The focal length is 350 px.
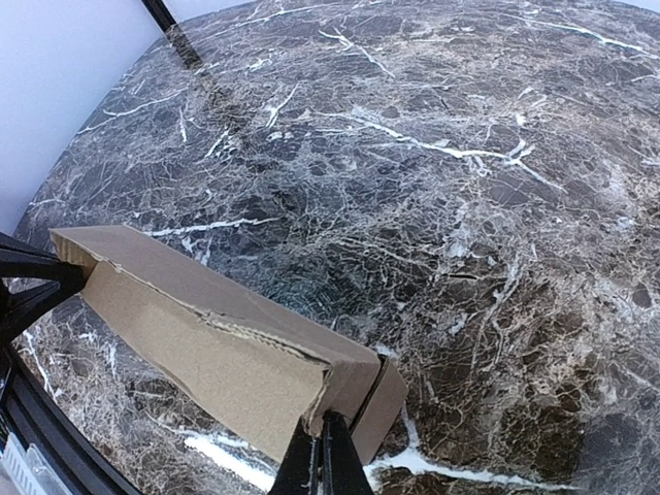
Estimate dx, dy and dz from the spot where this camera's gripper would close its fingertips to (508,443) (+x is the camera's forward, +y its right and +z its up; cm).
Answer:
(6.0, 10.3, -5.5)

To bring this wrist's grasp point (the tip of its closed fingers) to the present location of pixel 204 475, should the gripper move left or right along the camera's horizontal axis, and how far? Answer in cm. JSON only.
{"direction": "left", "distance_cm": 7.8}

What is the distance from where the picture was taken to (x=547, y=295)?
0.185 meters

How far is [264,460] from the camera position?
7.50 inches

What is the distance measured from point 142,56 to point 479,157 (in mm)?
717

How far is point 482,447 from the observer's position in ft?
0.520

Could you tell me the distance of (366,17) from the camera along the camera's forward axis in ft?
1.306

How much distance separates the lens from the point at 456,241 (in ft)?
0.725

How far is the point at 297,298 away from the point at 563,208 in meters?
0.197

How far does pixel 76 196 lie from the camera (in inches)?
16.45

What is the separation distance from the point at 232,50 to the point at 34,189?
0.443m

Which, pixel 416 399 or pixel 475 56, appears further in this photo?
pixel 475 56

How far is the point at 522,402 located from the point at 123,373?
0.293 m

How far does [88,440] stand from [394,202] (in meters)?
0.326

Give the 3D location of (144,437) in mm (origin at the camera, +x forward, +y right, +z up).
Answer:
(219, -133, -144)

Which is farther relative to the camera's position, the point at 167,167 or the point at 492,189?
the point at 167,167

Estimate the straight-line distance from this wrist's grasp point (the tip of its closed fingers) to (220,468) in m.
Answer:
0.152

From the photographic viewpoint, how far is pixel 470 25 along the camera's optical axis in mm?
331

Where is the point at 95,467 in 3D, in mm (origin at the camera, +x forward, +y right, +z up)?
(216, -190, -185)

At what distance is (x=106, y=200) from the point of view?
0.379 metres

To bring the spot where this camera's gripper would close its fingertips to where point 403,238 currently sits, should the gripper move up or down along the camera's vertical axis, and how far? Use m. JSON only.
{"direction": "up", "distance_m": 0.058}

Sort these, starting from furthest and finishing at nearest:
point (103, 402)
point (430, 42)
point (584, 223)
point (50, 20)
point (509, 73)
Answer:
1. point (50, 20)
2. point (430, 42)
3. point (509, 73)
4. point (103, 402)
5. point (584, 223)

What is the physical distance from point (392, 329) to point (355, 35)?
35.4 cm

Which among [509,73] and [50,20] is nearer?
[509,73]

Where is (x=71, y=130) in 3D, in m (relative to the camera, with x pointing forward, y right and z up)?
(0.553, -0.493, 0.233)

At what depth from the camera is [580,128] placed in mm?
228

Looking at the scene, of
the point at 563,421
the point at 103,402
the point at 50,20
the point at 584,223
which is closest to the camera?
the point at 563,421
